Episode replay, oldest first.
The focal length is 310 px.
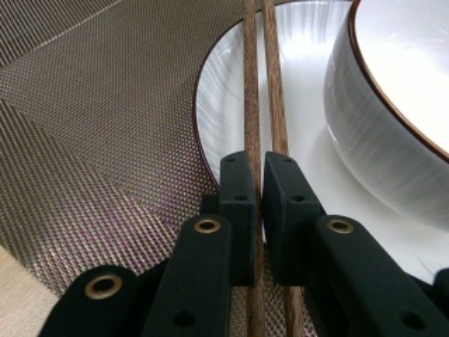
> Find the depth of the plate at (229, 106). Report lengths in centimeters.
Roughly 16.1cm from the viewpoint.
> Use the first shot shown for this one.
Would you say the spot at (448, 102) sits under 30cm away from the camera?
Yes
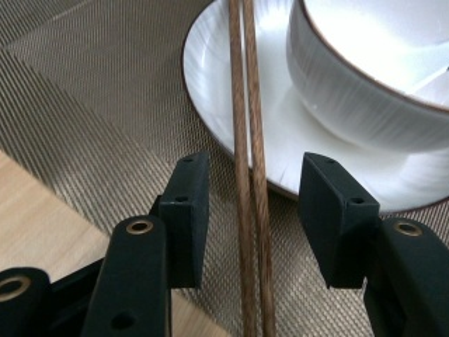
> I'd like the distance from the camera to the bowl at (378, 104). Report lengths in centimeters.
I'd estimate 11.7cm.
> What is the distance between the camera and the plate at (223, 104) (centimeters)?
That's 18.3cm.
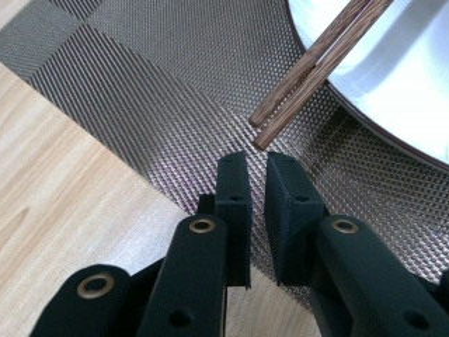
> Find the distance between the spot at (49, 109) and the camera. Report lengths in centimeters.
About 16.8cm.
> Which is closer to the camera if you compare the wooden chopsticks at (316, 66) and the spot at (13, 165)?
The wooden chopsticks at (316, 66) is nearer.
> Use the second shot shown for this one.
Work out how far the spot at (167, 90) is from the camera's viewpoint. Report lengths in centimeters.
The depth is 19.7cm.
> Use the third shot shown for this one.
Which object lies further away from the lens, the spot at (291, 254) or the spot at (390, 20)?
The spot at (390, 20) is further away.
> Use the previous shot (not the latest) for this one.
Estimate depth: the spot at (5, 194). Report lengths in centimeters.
That's 15.4cm.
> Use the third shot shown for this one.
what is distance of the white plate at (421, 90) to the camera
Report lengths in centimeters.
Maybe 12.1cm.
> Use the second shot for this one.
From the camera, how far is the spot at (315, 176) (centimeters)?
Approximately 9.4cm.
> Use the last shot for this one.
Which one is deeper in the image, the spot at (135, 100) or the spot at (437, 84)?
I think the spot at (135, 100).
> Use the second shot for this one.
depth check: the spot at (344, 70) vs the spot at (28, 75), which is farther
That's the spot at (28, 75).
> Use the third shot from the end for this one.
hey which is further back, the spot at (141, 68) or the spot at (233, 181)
The spot at (141, 68) is deeper.
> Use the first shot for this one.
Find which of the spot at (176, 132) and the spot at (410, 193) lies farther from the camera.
The spot at (176, 132) lies farther out.
